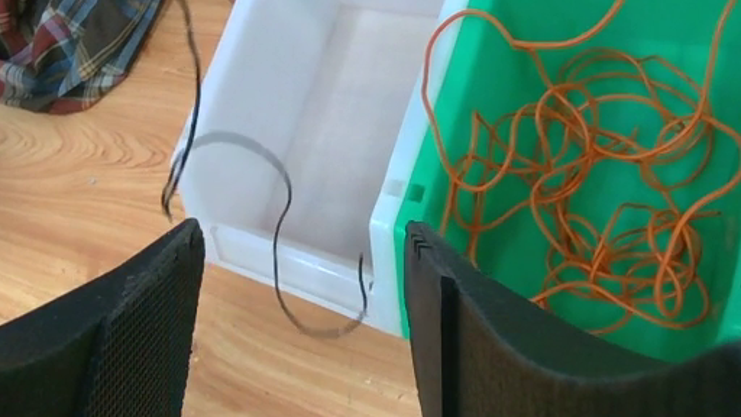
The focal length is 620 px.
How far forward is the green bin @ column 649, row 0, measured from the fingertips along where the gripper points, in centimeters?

around 14 centimeters

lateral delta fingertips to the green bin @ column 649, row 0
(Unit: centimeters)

right by 14 centimeters

